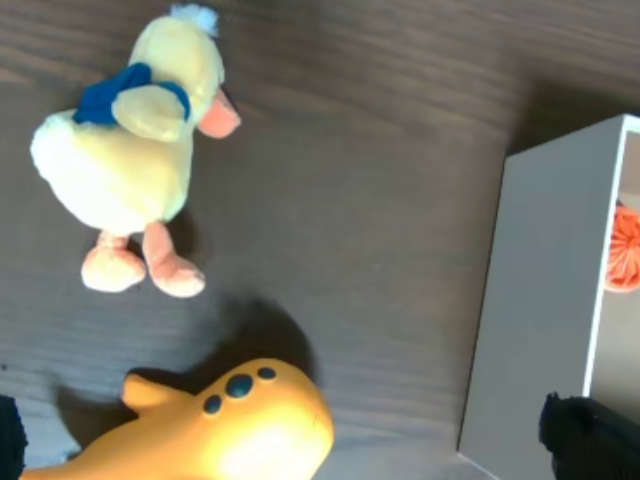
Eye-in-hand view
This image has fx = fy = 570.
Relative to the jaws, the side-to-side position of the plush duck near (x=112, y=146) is 0.078 m to the left.
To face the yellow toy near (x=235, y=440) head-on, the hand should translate 0.020 m to the left and 0.129 m down.
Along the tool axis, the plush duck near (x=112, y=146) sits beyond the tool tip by 0.181 m.
